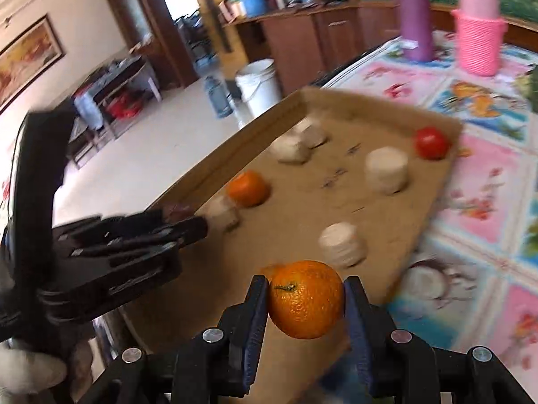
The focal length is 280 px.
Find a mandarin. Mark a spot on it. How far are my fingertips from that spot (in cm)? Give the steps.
Where the fingertips would meet: at (305, 287), depth: about 12.9 cm
Mandarin: at (306, 299), depth: about 10.5 cm
Ahead = object depth - fingertip depth = 10.5 - 12.9 = -2.4 cm
Right of the fingertips: about 0.0 cm
Down from the fingertips: about -0.2 cm
Straight-line distance = sqrt(ahead^2 + right^2 + down^2) = sqrt((-2.4)^2 + 0.0^2 + (-0.2)^2) = 2.4 cm
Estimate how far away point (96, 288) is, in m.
0.097
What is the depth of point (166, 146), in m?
2.126
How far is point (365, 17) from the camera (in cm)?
115.5
